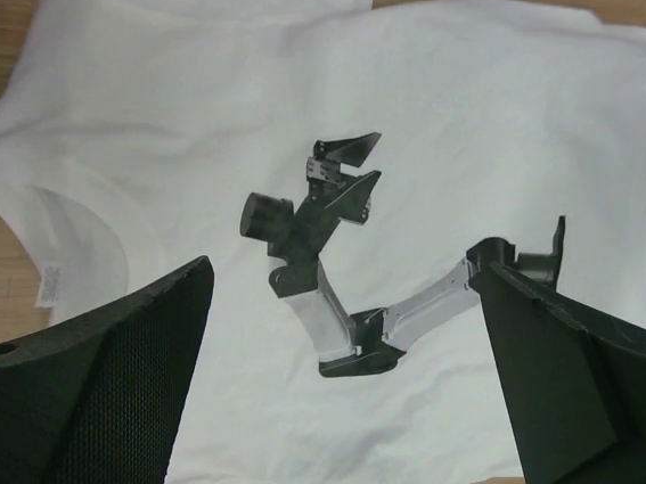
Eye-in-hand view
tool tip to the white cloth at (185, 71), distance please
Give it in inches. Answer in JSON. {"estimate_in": 10.1}
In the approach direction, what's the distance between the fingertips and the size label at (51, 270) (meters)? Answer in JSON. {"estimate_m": 0.095}
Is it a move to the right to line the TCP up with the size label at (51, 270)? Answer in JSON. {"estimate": false}
